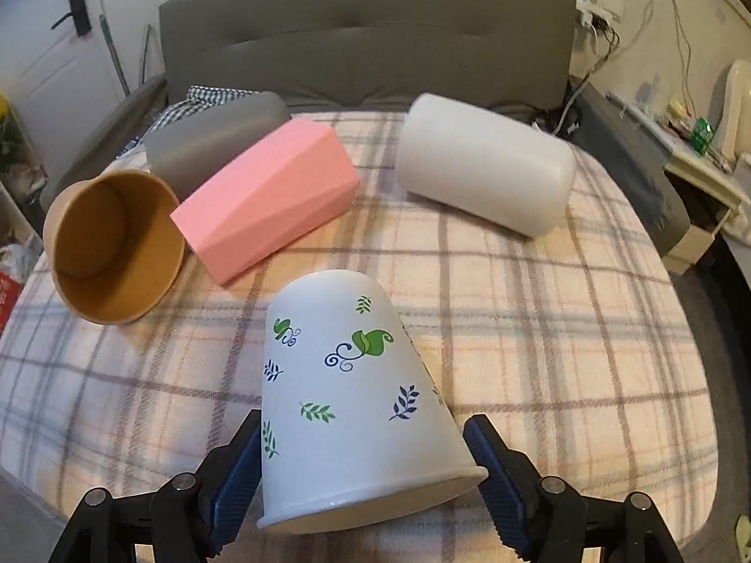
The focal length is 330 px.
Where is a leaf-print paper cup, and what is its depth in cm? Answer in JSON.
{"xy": [361, 438], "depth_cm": 7.2}
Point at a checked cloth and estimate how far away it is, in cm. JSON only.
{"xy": [563, 336], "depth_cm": 15.9}
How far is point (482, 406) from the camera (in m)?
0.142
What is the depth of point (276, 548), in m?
0.111
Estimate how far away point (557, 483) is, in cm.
7.0
